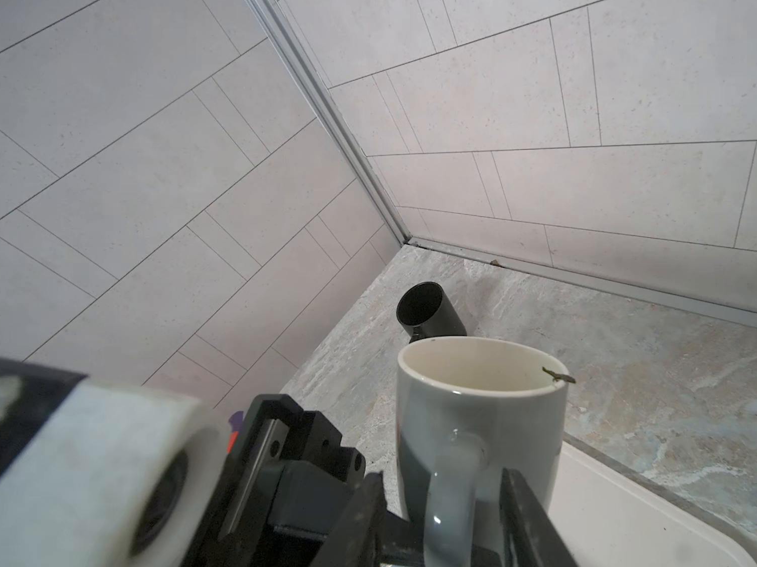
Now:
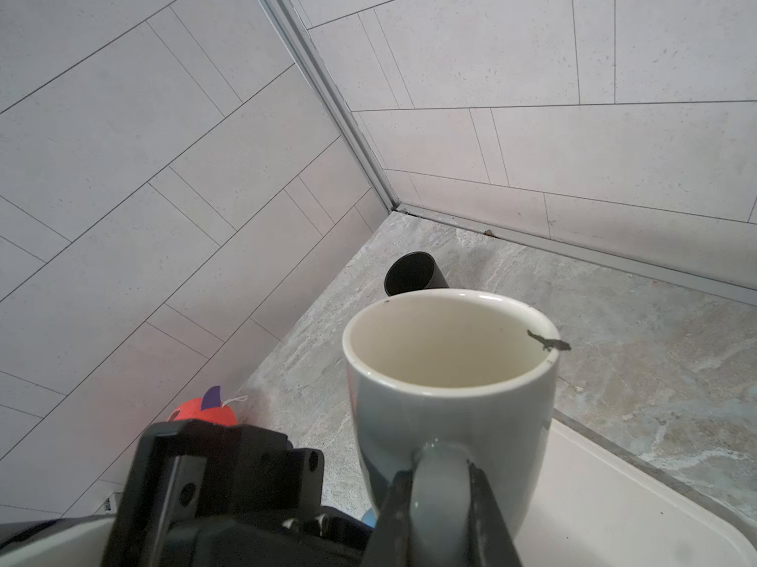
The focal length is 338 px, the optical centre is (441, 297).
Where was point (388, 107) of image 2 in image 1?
[400, 152]
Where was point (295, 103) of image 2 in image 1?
[316, 151]
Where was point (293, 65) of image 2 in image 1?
[315, 119]
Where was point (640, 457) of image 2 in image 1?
[643, 474]
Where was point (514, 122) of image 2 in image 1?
[513, 163]
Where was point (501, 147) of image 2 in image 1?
[502, 184]
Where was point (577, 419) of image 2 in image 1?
[581, 438]
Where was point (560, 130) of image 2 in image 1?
[554, 169]
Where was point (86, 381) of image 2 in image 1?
hidden
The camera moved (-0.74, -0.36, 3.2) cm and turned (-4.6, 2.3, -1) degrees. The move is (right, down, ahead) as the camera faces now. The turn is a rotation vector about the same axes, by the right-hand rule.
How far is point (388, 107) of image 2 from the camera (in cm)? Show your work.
Same point in image 1: (400, 152)
Lens distortion: small, but non-square pixels can throw off triangulation
Depth ~ 58.3 cm
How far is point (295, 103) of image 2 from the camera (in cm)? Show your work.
Same point in image 1: (316, 151)
Lens distortion: small, but non-square pixels can throw off triangulation
Depth ~ 61.2 cm
